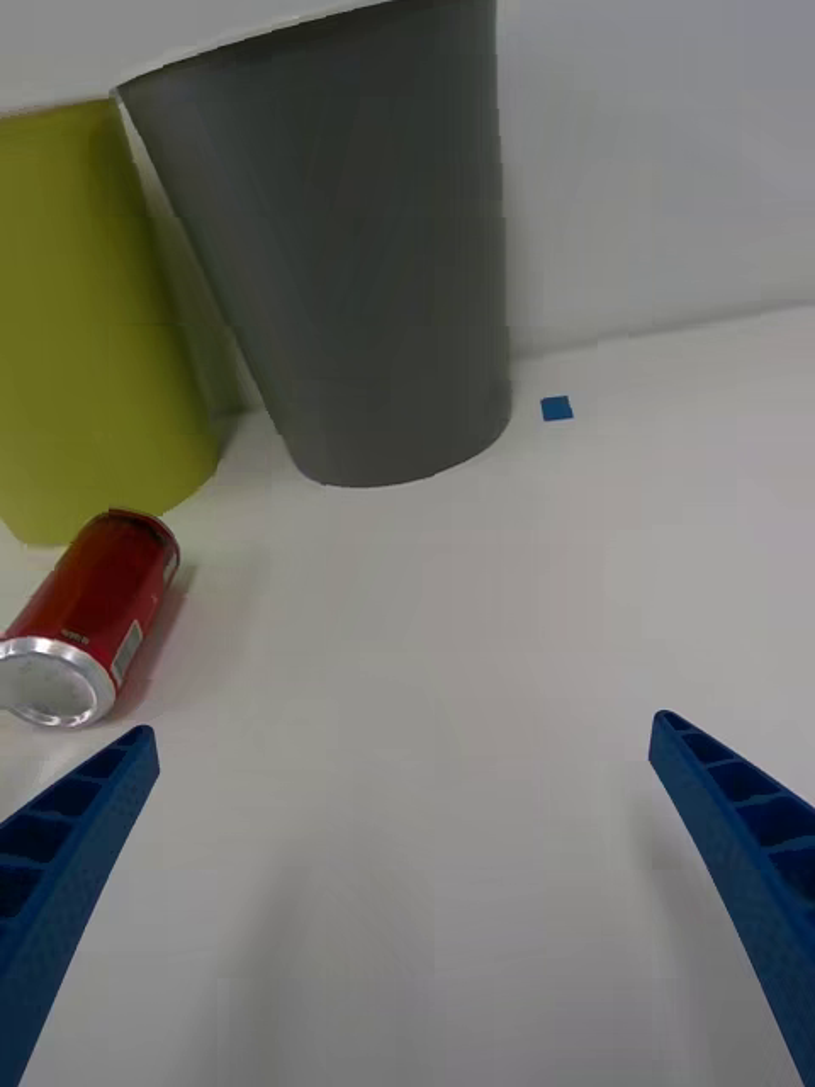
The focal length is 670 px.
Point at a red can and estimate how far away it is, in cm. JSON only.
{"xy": [87, 620], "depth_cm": 28.0}
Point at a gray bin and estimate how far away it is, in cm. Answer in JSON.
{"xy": [357, 257], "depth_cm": 32.5}
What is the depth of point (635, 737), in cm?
22.9
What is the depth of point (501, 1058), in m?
0.162
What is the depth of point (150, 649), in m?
0.326
